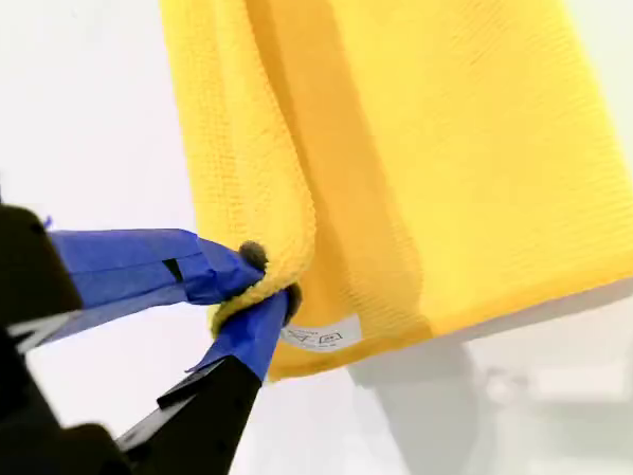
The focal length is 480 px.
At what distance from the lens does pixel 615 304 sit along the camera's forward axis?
14.0cm

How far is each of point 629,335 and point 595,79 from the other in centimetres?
7.5

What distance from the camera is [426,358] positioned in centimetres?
17.1

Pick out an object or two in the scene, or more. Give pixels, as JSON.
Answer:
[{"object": "small white tag", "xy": [321, 335]}, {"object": "towel", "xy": [452, 143]}]

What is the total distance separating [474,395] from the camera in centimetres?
16.4

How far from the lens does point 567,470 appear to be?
148 millimetres

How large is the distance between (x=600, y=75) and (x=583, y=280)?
0.200 feet

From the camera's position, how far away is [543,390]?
0.497ft

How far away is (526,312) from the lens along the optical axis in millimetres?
154

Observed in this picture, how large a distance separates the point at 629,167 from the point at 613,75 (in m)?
0.03

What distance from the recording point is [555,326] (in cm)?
14.9

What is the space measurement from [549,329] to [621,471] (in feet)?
0.15

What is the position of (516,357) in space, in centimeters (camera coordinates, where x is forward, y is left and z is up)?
(15.6, -6.5, -3.9)

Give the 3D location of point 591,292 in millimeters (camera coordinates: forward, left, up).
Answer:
(143, -82, -16)

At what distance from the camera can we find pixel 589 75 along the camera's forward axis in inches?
5.54
